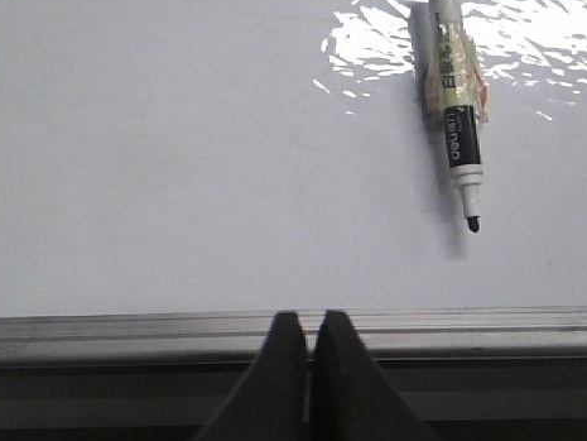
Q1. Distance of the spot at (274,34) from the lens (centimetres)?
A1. 31.4 centimetres.

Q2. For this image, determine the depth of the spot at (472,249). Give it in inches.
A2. 11.5 inches.

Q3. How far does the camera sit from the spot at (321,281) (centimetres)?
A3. 28.8 centimetres.

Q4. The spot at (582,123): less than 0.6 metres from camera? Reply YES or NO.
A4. YES.

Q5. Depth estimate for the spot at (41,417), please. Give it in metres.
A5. 0.287 metres.

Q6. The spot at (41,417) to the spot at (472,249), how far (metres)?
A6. 0.208 metres.

